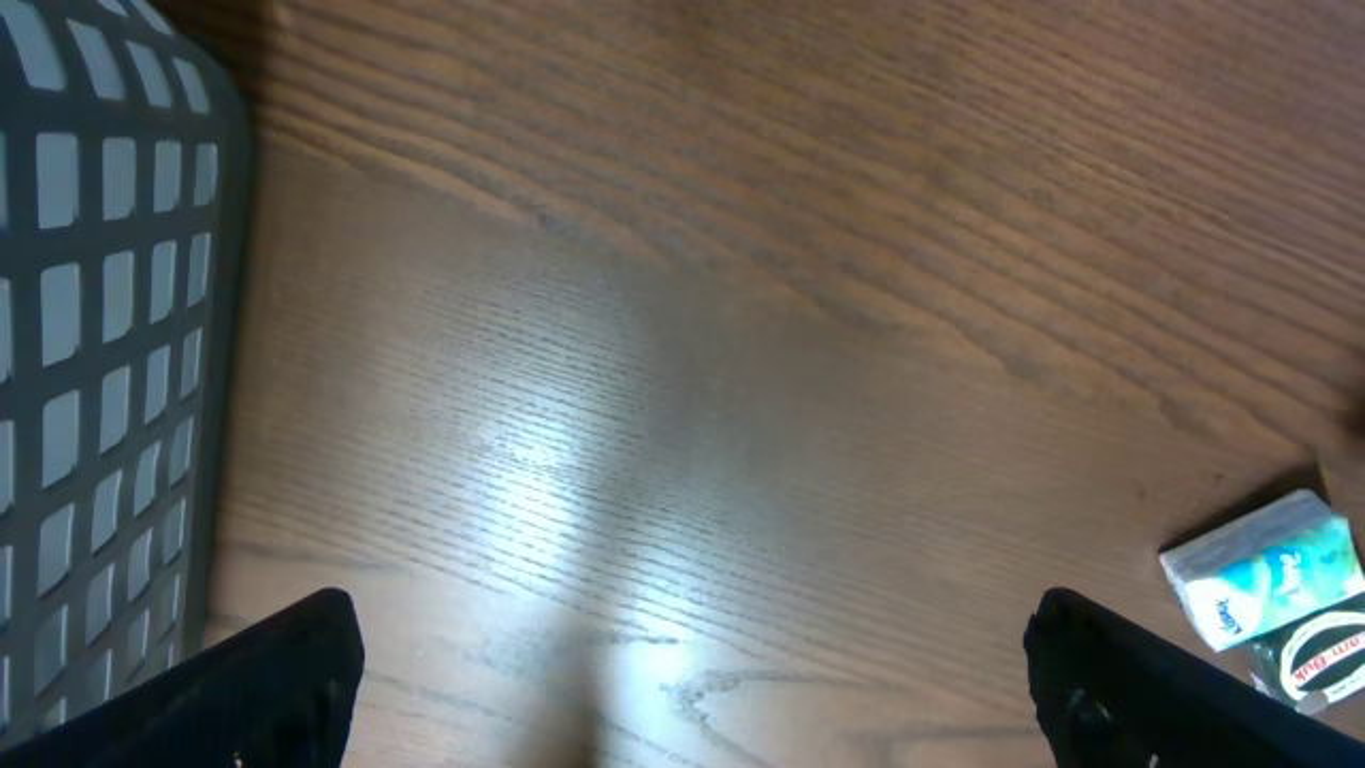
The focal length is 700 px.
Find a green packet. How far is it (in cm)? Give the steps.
Pixel: (1263, 572)
Endpoints: (1244, 518), (1287, 622)
Apparent size = sqrt((1287 - 1244)^2 + (622 - 518)^2) = 113 px
True size: about 5.1 cm
Distance from the camera = focal length * true size / apparent size = 700 * 5.1 / 113 = 31.6 cm
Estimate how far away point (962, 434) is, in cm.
33.0
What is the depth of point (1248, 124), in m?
0.294
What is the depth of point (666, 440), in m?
0.322
